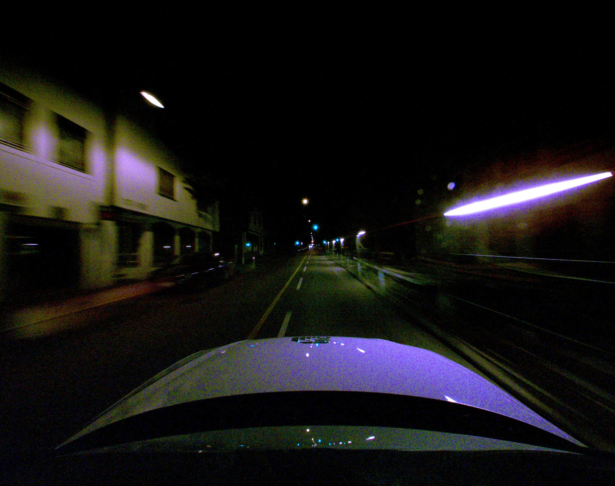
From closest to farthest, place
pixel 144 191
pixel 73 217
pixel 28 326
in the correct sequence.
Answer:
pixel 28 326
pixel 73 217
pixel 144 191

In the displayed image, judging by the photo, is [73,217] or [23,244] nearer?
[23,244]

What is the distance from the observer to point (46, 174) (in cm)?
753

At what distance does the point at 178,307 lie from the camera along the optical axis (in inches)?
253

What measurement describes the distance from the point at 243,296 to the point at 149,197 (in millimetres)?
7782

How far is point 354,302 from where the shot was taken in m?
6.42

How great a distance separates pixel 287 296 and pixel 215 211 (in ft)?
46.7

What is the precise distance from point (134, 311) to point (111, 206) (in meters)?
5.84

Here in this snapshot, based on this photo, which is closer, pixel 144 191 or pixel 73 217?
pixel 73 217

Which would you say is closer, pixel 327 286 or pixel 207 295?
pixel 207 295

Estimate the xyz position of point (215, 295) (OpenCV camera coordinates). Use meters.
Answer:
(-3.12, 1.75, 8.07)

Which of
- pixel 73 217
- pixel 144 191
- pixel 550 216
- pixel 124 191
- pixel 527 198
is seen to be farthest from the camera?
pixel 550 216

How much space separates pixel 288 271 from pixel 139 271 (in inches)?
310

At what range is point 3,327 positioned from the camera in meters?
4.78

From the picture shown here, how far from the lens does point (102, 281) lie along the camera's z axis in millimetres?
9309

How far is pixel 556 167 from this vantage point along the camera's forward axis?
11.9 meters

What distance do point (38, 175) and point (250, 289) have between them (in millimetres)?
7225

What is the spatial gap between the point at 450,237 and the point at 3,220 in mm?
25425

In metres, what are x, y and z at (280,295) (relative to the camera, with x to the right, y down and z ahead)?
(-0.87, 1.64, 7.55)

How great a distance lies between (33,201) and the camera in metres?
7.03

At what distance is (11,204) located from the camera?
651 cm

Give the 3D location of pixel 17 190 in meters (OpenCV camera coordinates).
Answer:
(-8.14, -1.44, 6.75)

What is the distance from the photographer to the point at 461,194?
75.8 feet
